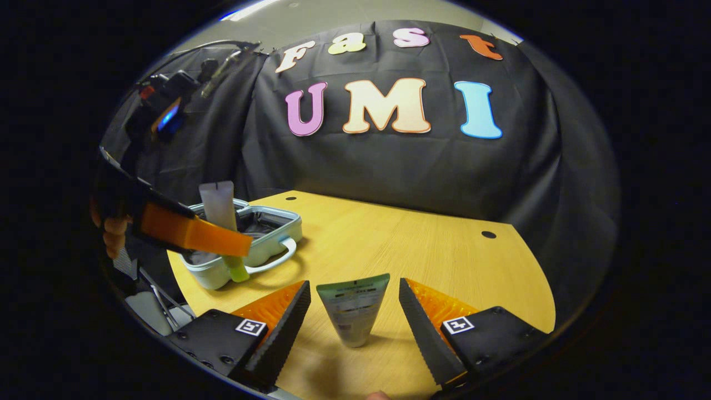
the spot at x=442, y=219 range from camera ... 60.6 centimetres.
